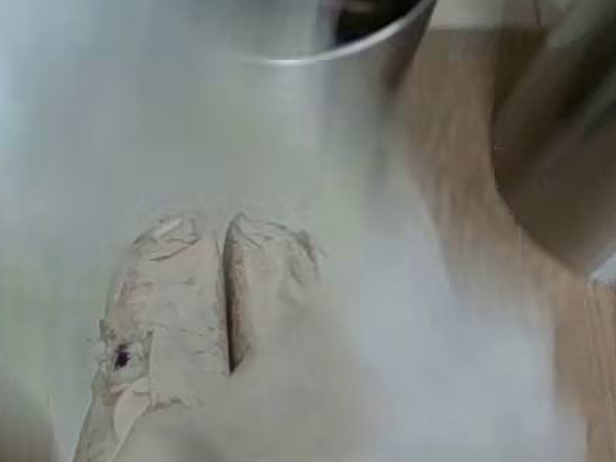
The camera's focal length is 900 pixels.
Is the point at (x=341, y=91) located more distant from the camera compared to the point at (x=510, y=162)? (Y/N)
N
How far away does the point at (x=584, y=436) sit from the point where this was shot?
737 mm
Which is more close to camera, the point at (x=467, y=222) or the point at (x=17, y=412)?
the point at (x=17, y=412)
